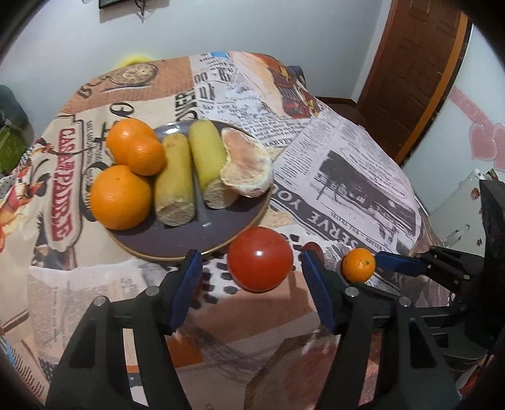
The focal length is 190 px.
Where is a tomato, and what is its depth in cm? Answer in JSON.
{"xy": [259, 259], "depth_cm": 12.5}
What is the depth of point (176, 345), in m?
0.107
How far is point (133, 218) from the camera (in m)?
0.144
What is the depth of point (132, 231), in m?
0.156
